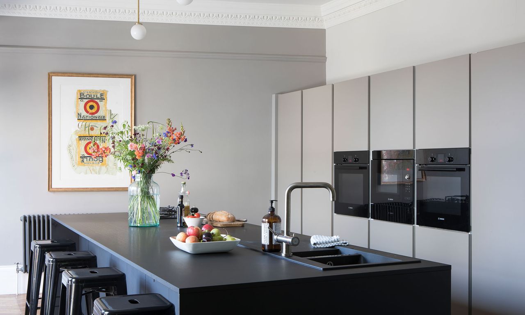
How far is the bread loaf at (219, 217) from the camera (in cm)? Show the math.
Endpoints: (206, 217), (235, 217)
Real size ~ 19.9 cm
Apparent size = 235 - 206 = 29 px
Focal length ~ 500 px
Depth = focal length * real size / apparent size = 500 * 19.9 / 29 = 343.1 cm
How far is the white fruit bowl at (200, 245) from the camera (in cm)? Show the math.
Endpoints: (170, 240), (240, 240)
Real size ~ 31.6 cm
Apparent size = 240 - 170 = 70 px
Depth = focal length * real size / apparent size = 500 * 31.6 / 70 = 225.7 cm
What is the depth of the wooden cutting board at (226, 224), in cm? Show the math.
Endpoints: (208, 223), (245, 222)
Real size ~ 24.4 cm
Apparent size = sqrt((245 - 208)**2 + (223 - 222)**2) = 37 px
Depth = focal length * real size / apparent size = 500 * 24.4 / 37 = 329.7 cm
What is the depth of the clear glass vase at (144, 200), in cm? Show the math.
Endpoints: (144, 174), (144, 226)
Real size ~ 34.7 cm
Apparent size = 226 - 174 = 52 px
Depth = focal length * real size / apparent size = 500 * 34.7 / 52 = 333.7 cm
